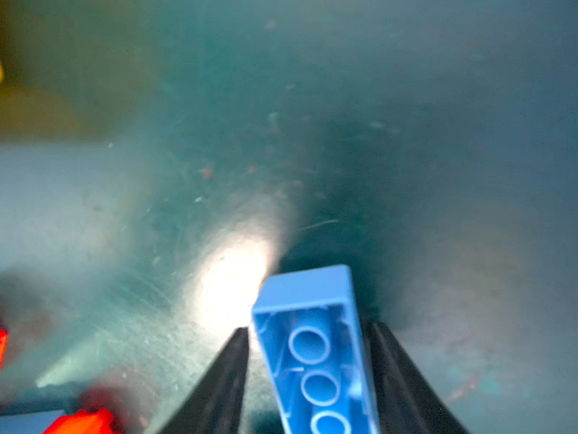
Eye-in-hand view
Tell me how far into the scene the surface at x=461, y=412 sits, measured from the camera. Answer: around 10.0 cm
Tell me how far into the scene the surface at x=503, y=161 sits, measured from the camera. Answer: around 7.2 cm
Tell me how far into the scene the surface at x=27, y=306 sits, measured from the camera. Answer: around 13.4 cm
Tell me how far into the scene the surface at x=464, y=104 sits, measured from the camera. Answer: around 6.9 cm
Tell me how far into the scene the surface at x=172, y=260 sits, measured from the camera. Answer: around 10.7 cm
